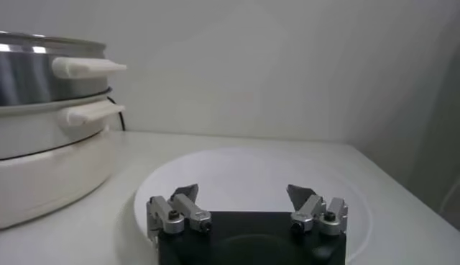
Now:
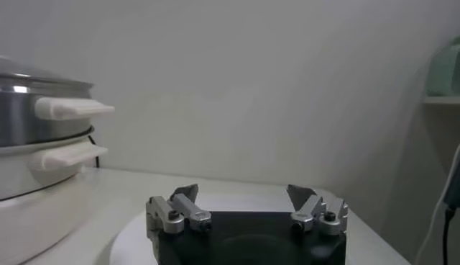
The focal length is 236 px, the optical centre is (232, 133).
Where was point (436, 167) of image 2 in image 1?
out of view
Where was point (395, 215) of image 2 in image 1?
[422, 170]
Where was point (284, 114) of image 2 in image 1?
[302, 69]
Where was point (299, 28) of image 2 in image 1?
out of view
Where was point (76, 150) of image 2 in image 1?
[96, 108]
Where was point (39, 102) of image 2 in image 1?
[55, 61]
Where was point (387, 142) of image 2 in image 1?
[417, 93]
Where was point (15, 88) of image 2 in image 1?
[34, 48]
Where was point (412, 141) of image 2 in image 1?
[448, 91]
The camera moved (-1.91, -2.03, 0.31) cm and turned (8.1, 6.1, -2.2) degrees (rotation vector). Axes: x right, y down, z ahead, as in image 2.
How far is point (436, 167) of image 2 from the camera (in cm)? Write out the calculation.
Match in image 1: out of view, so can't triangulate
Estimated depth ≈ 62.8 cm
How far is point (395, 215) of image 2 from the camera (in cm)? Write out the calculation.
Match in image 1: (422, 170)
Lens distortion: small
Corrected for the turn = (422, 170) rotated by (-8.1, -6.1, 2.2) degrees = (387, 208)
Parallax in x = 387 - 395 = -8 px, too small to triangulate
Estimated depth ≈ 65.5 cm
